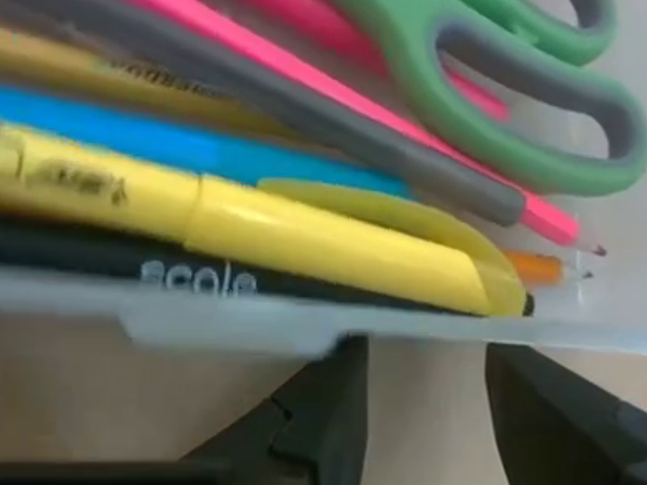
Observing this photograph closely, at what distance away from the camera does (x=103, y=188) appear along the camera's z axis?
74 mm

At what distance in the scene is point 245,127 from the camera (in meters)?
0.096

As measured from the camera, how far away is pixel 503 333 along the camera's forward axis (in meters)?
0.101

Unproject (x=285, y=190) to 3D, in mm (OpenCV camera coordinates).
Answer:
(-6, -8, 89)

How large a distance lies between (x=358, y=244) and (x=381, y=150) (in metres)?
0.019

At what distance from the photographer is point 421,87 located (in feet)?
0.315

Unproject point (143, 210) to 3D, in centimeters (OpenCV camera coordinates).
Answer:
(-2.4, -0.4, 7.6)

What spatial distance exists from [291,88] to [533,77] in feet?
0.170

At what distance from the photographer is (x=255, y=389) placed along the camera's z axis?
3.93 inches

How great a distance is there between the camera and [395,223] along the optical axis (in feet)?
0.308

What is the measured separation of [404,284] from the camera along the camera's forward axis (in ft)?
0.288

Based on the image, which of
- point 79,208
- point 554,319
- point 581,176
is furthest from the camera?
point 554,319

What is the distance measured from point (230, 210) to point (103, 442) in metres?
0.044

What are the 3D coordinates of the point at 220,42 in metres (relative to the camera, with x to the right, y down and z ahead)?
(-0.015, -0.030, 0.084)

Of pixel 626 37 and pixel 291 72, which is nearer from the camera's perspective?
pixel 291 72

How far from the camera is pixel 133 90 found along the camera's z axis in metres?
0.091

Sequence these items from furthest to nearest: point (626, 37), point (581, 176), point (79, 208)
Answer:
point (626, 37)
point (581, 176)
point (79, 208)

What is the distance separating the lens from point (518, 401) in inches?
3.28

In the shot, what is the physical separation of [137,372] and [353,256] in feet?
0.137

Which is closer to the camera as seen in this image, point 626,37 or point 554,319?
point 554,319

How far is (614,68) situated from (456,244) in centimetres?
11.6

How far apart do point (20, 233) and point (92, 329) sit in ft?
0.079

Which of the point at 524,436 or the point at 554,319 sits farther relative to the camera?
the point at 554,319
